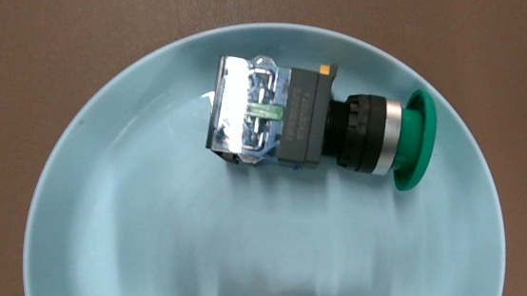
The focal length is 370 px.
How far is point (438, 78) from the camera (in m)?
0.161
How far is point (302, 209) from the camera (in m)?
0.157
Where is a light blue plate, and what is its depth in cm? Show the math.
Pixel: (153, 236)
Endpoints: (28, 216), (498, 199)
Size in the image = sqrt((498 - 28)^2 + (216 - 199)^2) = 470 px
Actual size ≈ 17.7 cm
Distance from the camera = focal length * actual size / size in the image = 370 * 17.7 / 470 = 13.9 cm
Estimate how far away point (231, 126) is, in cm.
12.9
